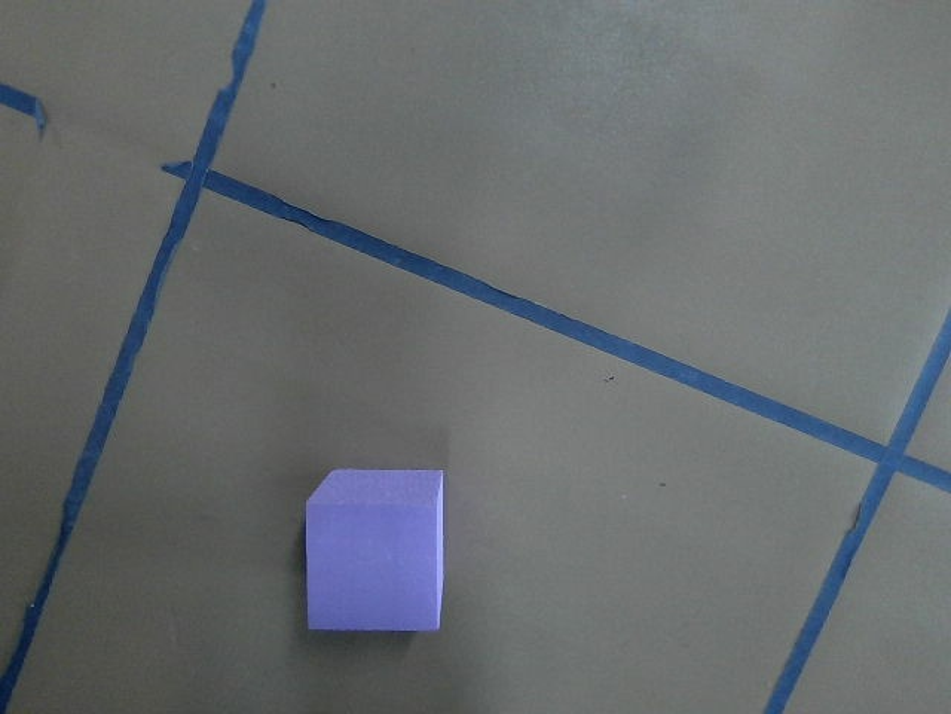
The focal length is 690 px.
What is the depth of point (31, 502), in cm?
37.0
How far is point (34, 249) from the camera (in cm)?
35.9
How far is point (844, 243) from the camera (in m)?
0.361
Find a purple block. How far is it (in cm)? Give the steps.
Position in the image: (375, 521)
Edges: (374, 470), (374, 629)
Size in pixels = 629 − 470 = 159 px
Actual size ≈ 7.8 cm
Distance from the camera = focal length × actual size ÷ size in pixels = 690 × 7.8 ÷ 159 = 33.8 cm
